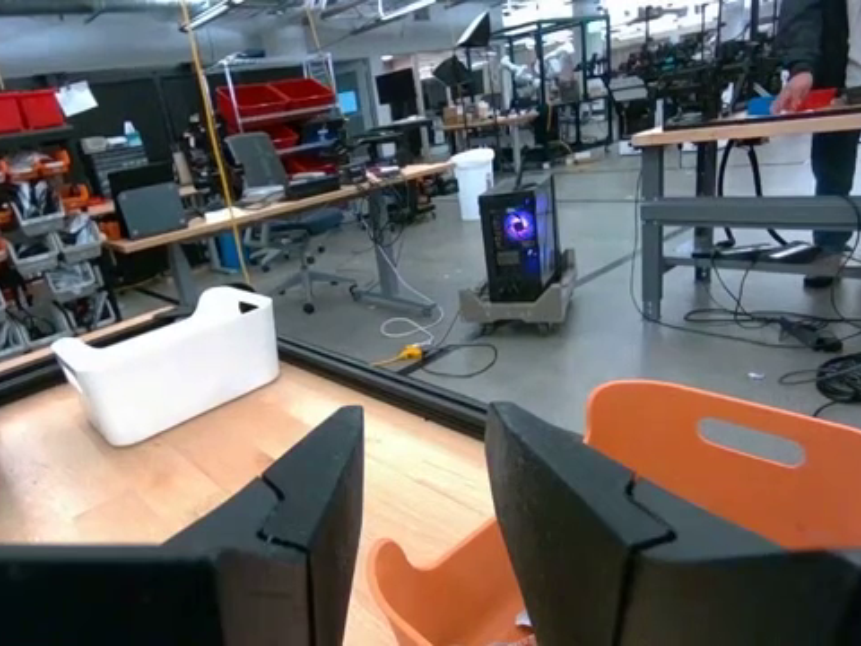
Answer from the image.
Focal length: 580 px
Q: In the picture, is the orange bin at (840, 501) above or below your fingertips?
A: below
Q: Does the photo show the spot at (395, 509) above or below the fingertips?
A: below
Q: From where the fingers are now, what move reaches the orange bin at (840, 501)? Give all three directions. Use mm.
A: 197 millimetres to the right / 104 millimetres down / 114 millimetres forward
